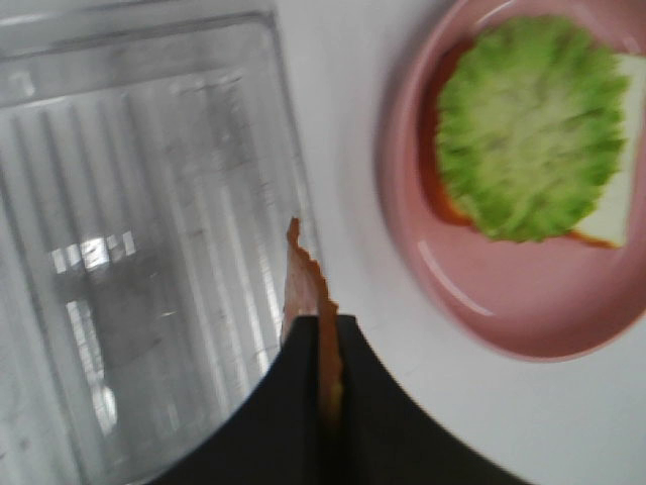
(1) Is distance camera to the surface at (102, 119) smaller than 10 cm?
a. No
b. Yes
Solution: a
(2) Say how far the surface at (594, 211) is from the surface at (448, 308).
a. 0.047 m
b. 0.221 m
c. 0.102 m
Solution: c
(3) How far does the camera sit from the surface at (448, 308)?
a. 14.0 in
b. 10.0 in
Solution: b
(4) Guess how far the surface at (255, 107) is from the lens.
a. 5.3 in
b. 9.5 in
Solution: b
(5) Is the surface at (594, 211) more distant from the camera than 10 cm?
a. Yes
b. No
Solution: a
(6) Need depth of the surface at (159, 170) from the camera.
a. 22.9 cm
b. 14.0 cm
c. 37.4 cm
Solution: a
